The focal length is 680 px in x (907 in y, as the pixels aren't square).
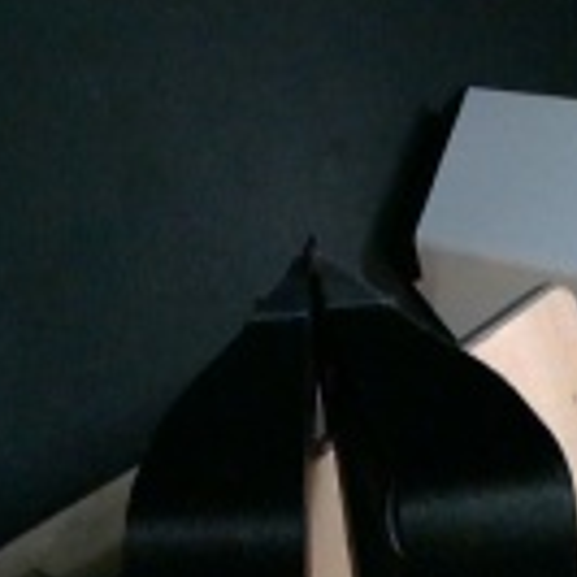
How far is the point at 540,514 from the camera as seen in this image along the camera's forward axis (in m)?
0.074

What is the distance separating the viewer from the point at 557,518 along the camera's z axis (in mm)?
74

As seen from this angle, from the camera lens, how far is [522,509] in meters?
0.074

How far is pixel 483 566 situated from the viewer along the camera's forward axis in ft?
0.242
